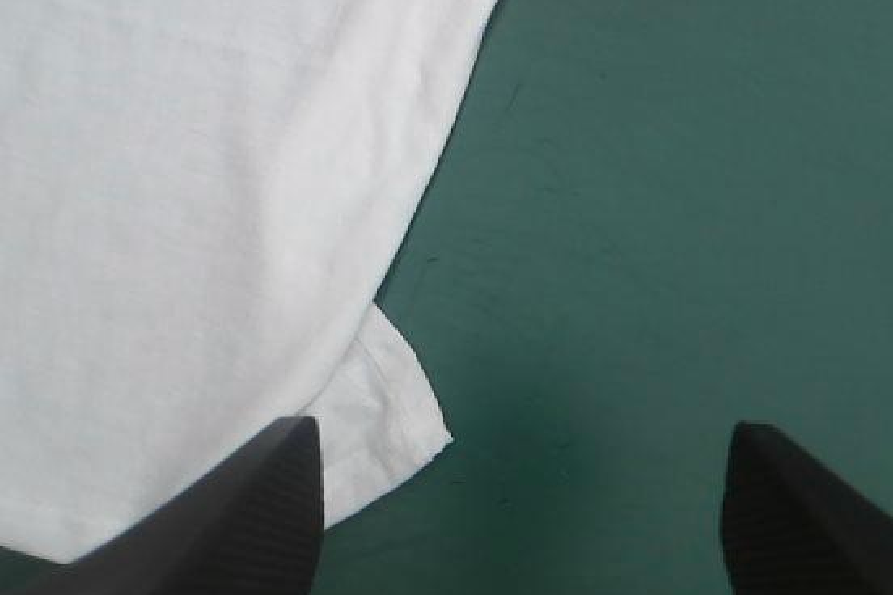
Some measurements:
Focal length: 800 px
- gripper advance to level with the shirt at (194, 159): 8.5 inches
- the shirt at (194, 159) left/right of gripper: Left
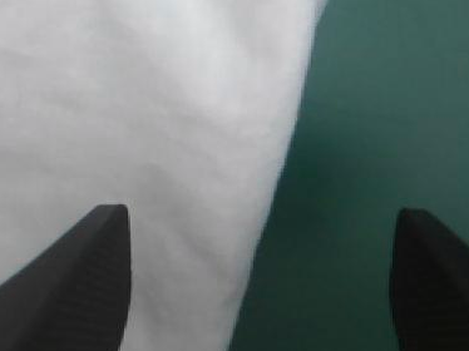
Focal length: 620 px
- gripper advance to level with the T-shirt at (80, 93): 1.6 inches
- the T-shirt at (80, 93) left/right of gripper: Left
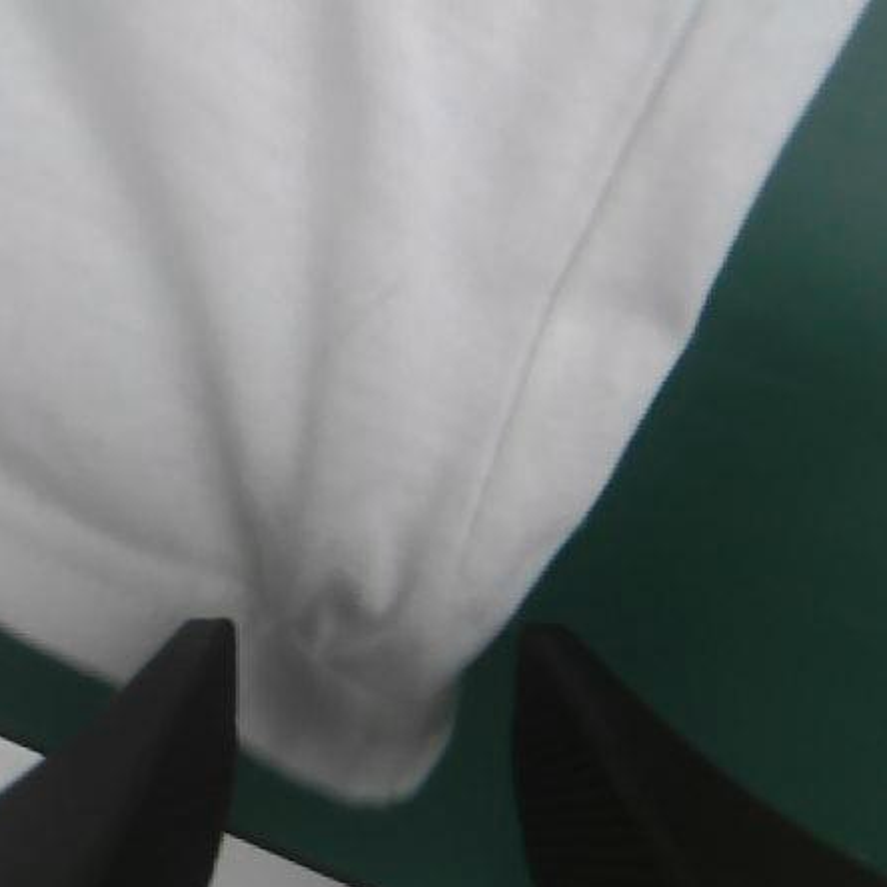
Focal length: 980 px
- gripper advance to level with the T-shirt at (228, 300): 0.5 inches
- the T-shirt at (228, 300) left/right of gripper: Left
